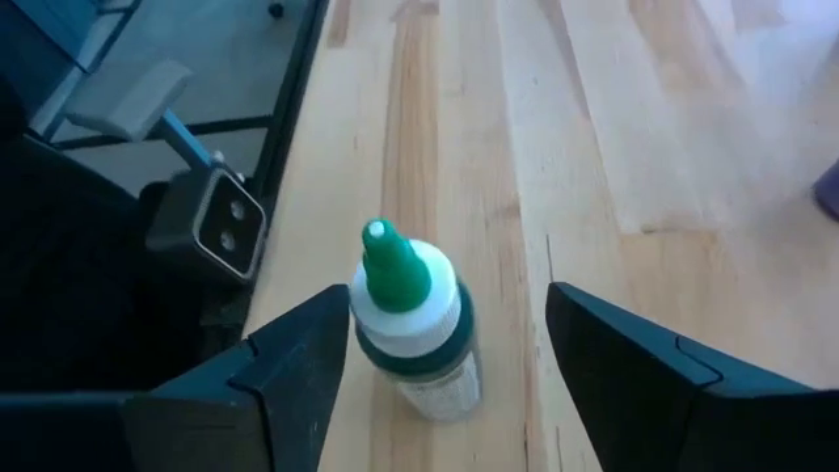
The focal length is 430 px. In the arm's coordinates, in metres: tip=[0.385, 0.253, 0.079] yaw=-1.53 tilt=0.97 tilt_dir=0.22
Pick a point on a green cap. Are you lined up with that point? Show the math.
Green cap: pixel (397, 275)
Going straight down, the gripper lands at: (459, 307)
Gap right in the image ≈ -0.010 m
Gap up in the image ≈ -0.001 m
Image right, in the arm's axes = (cos(yaw), sin(yaw)) = (cos(-1.53), sin(-1.53)) = (0.041, -0.999)
Image up, in the arm's axes = (-sin(yaw), cos(yaw)) = (0.999, 0.041)
Move = gap right × image right + gap up × image up = -0.010 × (0.041, -0.999) + (-0.001) × (0.999, 0.041) = (-0.001, 0.010) m
Target = tip + move = (0.385, 0.253) + (-0.001, 0.010) = (0.384, 0.263) m
Distance to move = √((-0.001)² + 0.010²) = 0.010 m
Lined up (within 0.02 m)? 0.010 < 0.02, so yes
